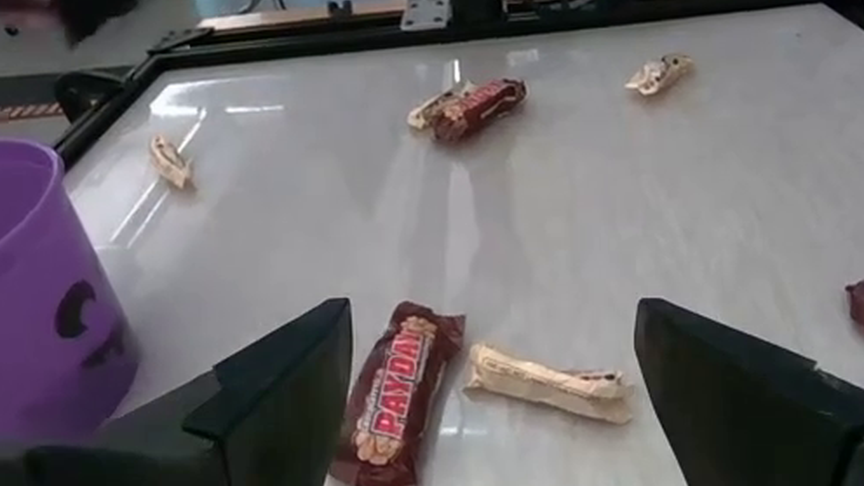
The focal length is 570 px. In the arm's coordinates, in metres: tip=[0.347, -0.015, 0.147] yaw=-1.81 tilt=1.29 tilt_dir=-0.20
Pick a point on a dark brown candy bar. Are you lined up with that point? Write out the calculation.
Dark brown candy bar: at (377, 464)
Spot straight below the gripper: below the image
Error right in the image ~ -0.053 m
Error up in the image ~ 0.053 m
Image right, in the arm's axes = (cos(yaw), sin(yaw)) = (cos(-1.81), sin(-1.81)) = (-0.237, -0.972)
Image up, in the arm's axes = (-sin(yaw), cos(yaw)) = (0.972, -0.237)
Move = error right * image right + error up * image up = -0.053 * (-0.237, -0.972) + 0.053 * (0.972, -0.237) = (0.064, 0.039) m
Goal = tip + move = (0.347, -0.015) + (0.064, 0.039) = (0.411, 0.024) m
Length of the move = sqrt(0.064**2 + 0.039**2) = 0.075 m
Lined up (within 0.02 m)? 0.075 >= 0.02, so no
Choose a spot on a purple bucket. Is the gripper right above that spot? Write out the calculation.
Purple bucket: at (9, 351)
Spot straight below the gripper: below the image
Error right in the image ~ -0.196 m
Error up in the image ~ 0.076 m
Image right, in the arm's axes = (cos(yaw), sin(yaw)) = (cos(-1.81), sin(-1.81)) = (-0.237, -0.972)
Image up, in the arm's axes = (-sin(yaw), cos(yaw)) = (0.972, -0.237)
Move = error right * image right + error up * image up = -0.196 * (-0.237, -0.972) + 0.076 * (0.972, -0.237) = (0.120, 0.173) m
Goal = tip + move = (0.347, -0.015) + (0.120, 0.173) = (0.467, 0.158) m
Length of the move = sqrt(0.120**2 + 0.173**2) = 0.211 m
Lined up (within 0.02 m)? 0.211 >= 0.02, so no
